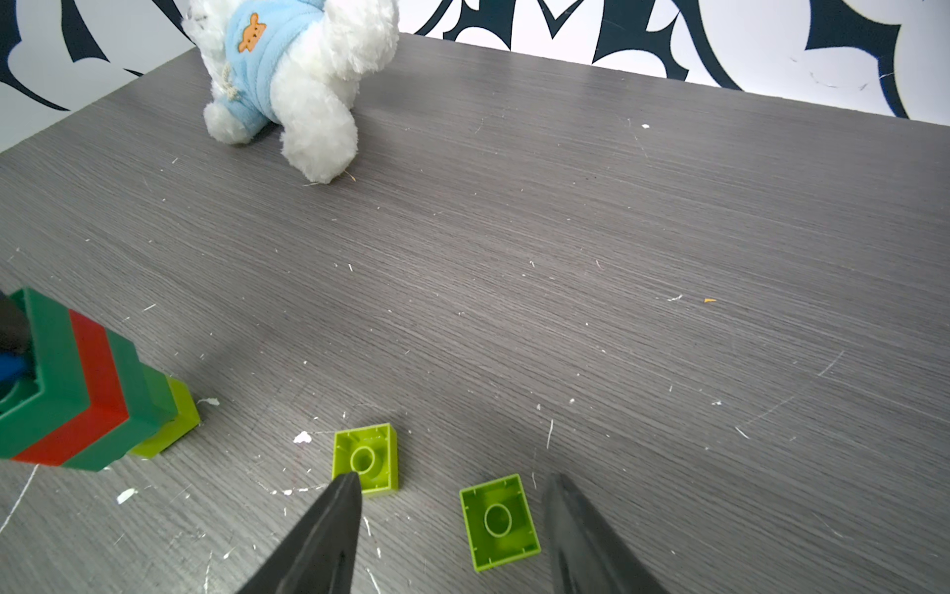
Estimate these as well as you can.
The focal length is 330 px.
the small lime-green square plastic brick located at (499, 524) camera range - 6 inches
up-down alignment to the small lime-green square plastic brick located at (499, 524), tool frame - 3 inches down
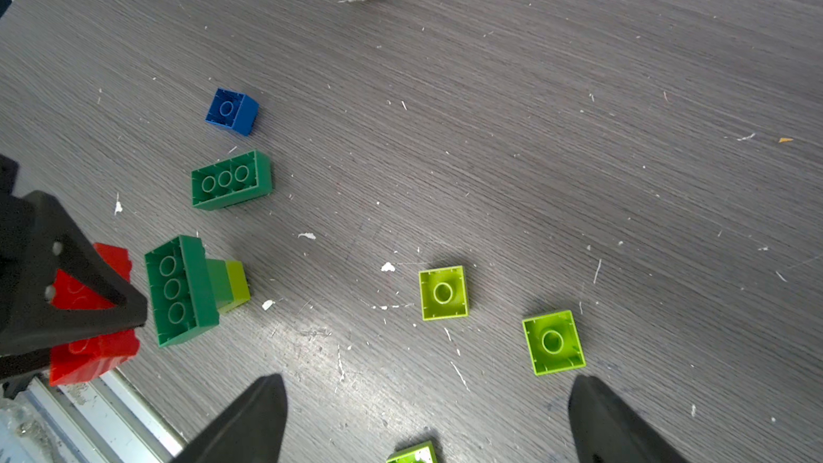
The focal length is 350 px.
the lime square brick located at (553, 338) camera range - 9 inches
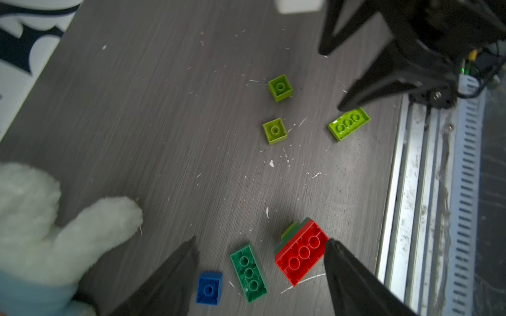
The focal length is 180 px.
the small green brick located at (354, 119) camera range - 12 inches
